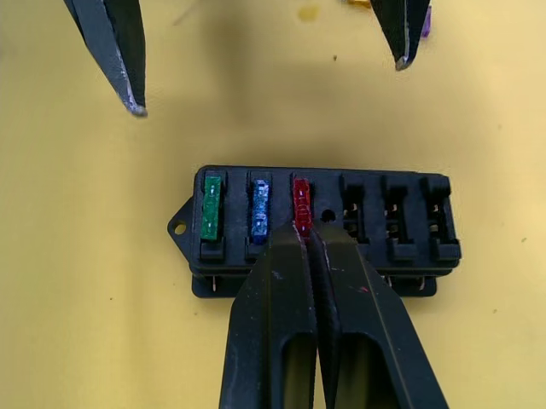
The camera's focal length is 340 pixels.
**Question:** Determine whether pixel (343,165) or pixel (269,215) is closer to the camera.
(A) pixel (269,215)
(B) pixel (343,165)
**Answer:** (A) pixel (269,215)

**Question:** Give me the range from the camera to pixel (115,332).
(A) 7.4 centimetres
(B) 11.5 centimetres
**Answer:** (B) 11.5 centimetres

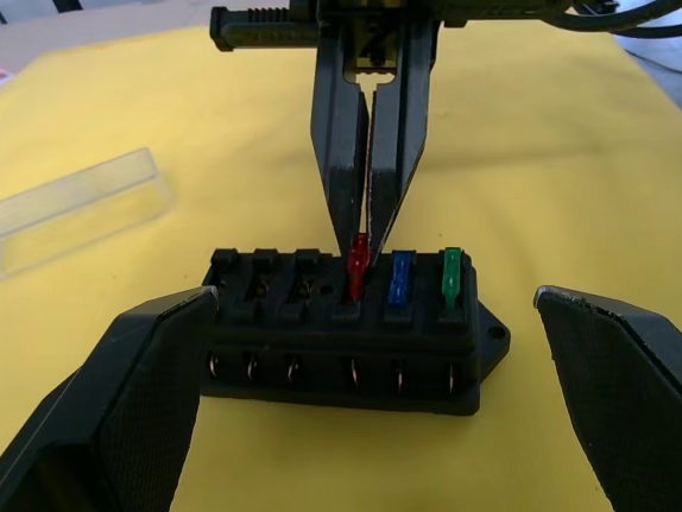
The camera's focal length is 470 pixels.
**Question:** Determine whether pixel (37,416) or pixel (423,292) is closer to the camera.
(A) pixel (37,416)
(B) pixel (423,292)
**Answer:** (A) pixel (37,416)

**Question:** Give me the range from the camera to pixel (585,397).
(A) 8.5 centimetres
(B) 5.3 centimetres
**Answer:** (A) 8.5 centimetres

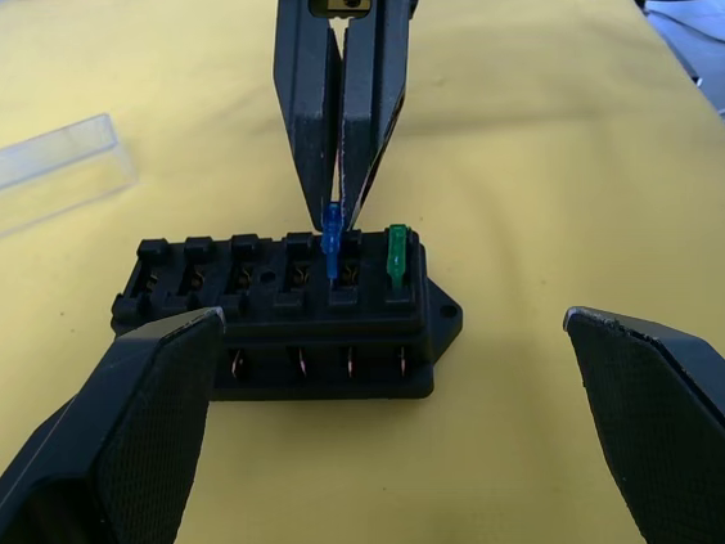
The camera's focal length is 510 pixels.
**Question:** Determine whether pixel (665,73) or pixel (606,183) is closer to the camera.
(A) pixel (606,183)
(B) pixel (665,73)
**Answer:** (A) pixel (606,183)

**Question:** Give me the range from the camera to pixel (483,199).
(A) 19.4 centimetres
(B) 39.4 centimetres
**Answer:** (A) 19.4 centimetres

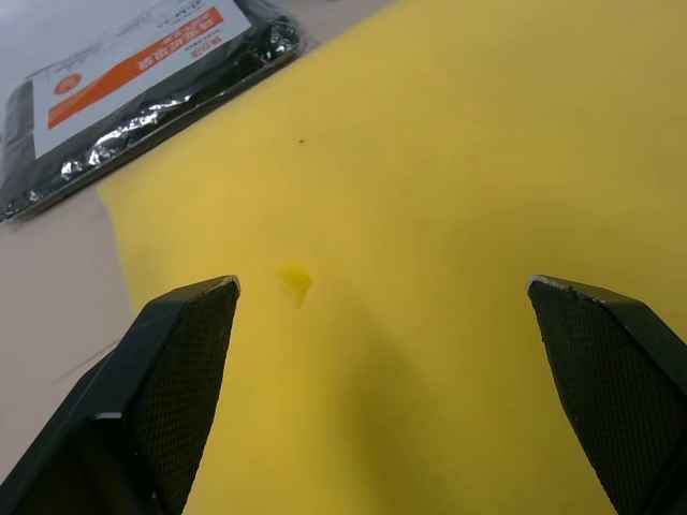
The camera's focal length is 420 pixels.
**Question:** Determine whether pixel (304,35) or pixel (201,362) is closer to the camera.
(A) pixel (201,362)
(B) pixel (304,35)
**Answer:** (A) pixel (201,362)

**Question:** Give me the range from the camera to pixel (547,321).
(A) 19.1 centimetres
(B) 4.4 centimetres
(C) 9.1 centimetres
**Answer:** (C) 9.1 centimetres

